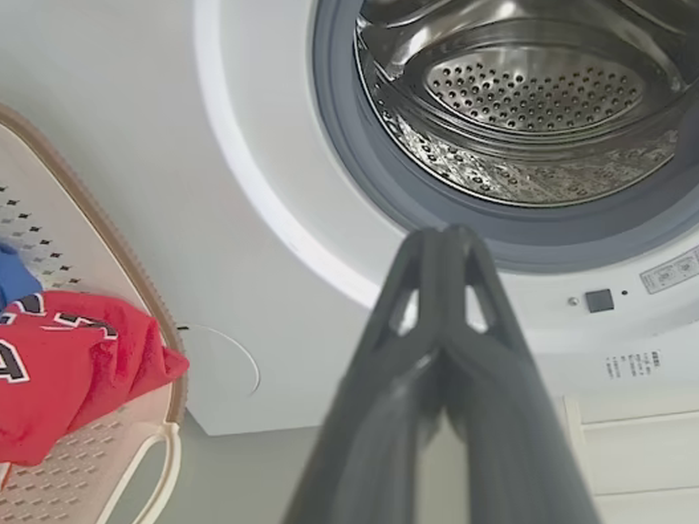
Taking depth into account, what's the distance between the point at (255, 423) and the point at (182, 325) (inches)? Approx. 5.9 in.
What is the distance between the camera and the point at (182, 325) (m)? Approx. 0.675 m.
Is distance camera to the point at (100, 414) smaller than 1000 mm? Yep.
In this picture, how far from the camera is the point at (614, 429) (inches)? Approx. 71.2 in.
